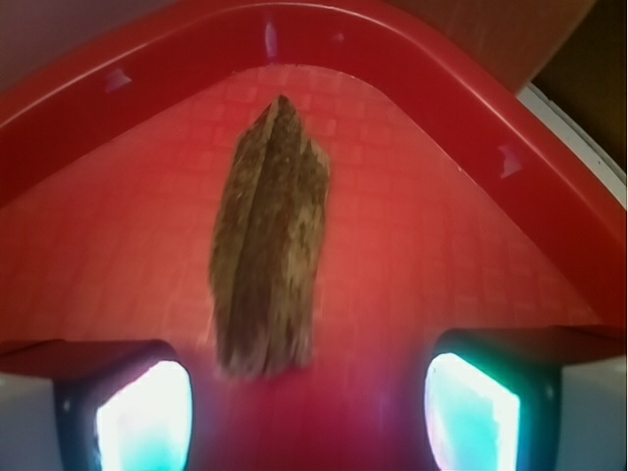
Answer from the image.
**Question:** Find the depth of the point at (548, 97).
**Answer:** approx. 11.6 cm

